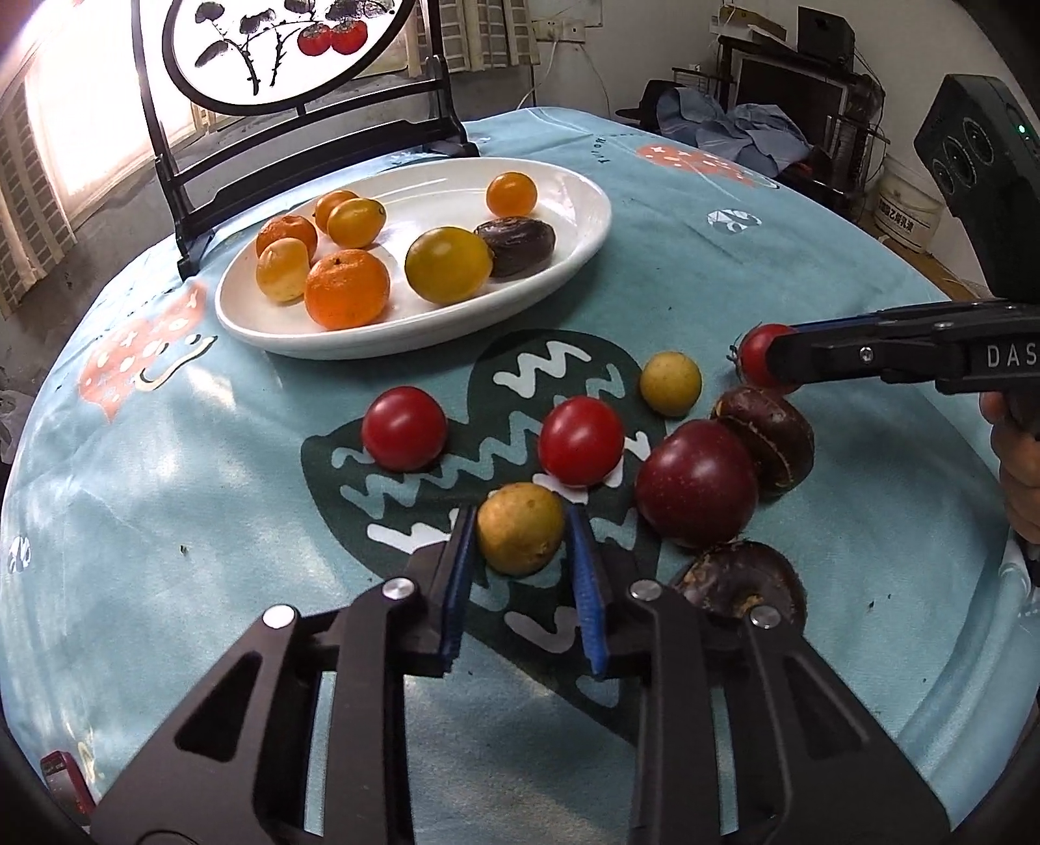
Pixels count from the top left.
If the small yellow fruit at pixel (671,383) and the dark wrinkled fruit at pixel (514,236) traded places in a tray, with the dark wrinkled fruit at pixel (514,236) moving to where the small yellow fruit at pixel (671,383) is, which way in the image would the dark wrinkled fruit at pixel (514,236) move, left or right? right
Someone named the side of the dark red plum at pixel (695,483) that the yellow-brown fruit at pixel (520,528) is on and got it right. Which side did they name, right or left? left
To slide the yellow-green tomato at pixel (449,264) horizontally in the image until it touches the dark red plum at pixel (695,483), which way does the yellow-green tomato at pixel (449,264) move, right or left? right
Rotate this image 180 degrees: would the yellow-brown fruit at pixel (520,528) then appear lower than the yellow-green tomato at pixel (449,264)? no
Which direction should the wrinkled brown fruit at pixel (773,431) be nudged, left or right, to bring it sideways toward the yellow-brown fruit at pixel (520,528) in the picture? left
